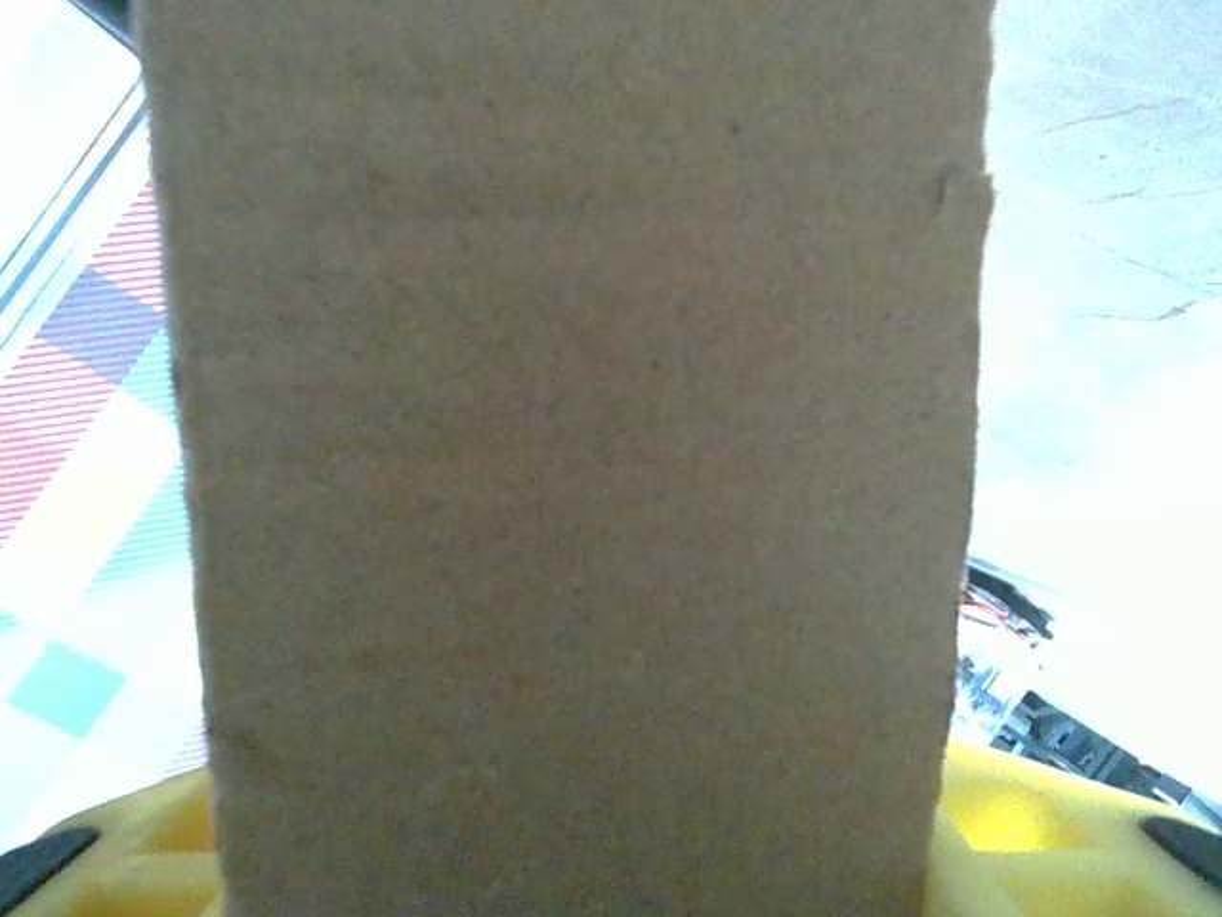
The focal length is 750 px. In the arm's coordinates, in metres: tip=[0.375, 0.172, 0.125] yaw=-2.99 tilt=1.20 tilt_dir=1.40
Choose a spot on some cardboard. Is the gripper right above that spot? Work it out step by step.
Cardboard: pixel (575, 306)
Where the gripper would land: (1181, 26)
Gap right in the image: about -0.030 m
Gap up in the image: about 0.041 m (as if seen from straight overhead; perspective puts the point's pixel below the landing spot)
Image right, in the arm's axes = (cos(yaw), sin(yaw)) = (cos(-2.99), sin(-2.99)) = (-0.989, -0.151)
Image up, in the arm's axes = (-sin(yaw), cos(yaw)) = (0.151, -0.989)
Move = gap right * image right + gap up * image up = -0.030 * (-0.989, -0.151) + 0.041 * (0.151, -0.989) = (0.036, -0.036) m
Target = tip + move = (0.375, 0.172) + (0.036, -0.036) = (0.411, 0.136) m
Length of the move = sqrt(0.036^2 + (-0.036)^2) = 0.051 m
Lined up (within 0.02 m)? 0.051 >= 0.02, so no
